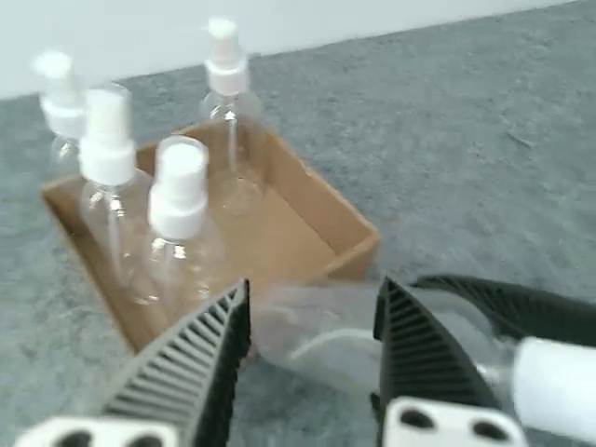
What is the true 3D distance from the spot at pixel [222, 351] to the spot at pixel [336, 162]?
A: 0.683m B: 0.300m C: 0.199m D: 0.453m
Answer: B
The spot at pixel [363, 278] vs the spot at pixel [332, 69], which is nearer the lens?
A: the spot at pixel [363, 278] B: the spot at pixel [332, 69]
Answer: A
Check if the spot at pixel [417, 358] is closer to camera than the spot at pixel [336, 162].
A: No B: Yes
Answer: B
